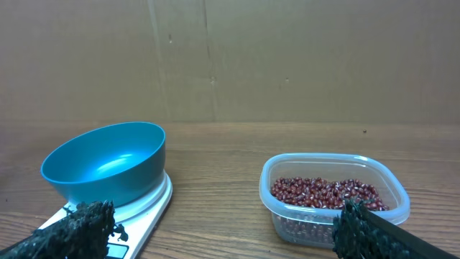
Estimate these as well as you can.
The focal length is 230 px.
quick check: the white scale @ <138, 215> left or right of the tool tip
=> Left.
Estimate the left/right move needed to align the gripper with the blue bowl @ <106, 165>.
=> Left 21.1cm.
In the wrist-mounted camera's frame, is an up or a down shift needed to point at the white scale @ <138, 215>?
=> Down.
